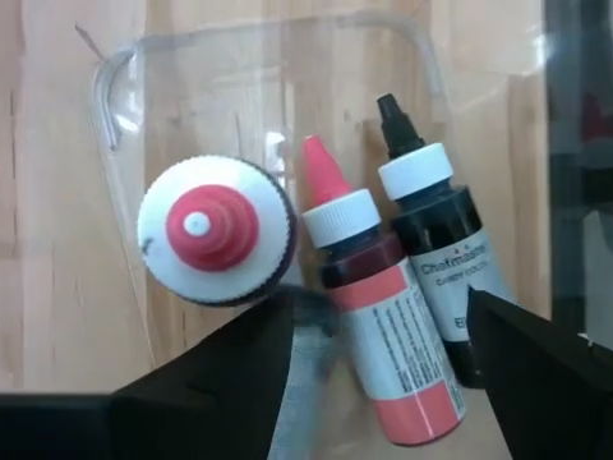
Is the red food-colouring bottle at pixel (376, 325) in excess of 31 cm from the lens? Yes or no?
no
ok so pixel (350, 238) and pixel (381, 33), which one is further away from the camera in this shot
pixel (381, 33)
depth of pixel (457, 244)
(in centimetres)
13.7 cm
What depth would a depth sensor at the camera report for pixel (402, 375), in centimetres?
13.6 cm
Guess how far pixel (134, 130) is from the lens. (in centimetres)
16.5 cm
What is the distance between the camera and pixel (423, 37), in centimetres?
18.3 cm
